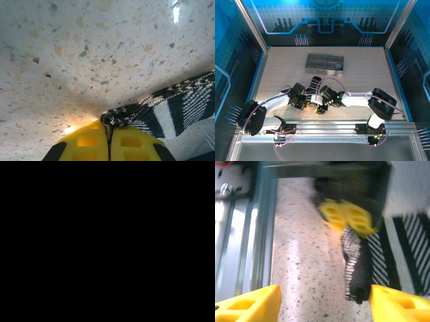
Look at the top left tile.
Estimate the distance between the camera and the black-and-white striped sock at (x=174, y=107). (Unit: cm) 8.5
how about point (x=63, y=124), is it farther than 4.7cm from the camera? Yes.
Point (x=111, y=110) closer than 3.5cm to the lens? No.
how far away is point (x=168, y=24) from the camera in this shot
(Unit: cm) 4.9
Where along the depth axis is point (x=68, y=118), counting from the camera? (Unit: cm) 8.1
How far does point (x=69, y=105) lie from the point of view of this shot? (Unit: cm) 7.2
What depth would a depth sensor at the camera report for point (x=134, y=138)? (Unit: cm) 7.0
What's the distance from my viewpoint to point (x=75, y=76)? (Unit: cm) 5.7
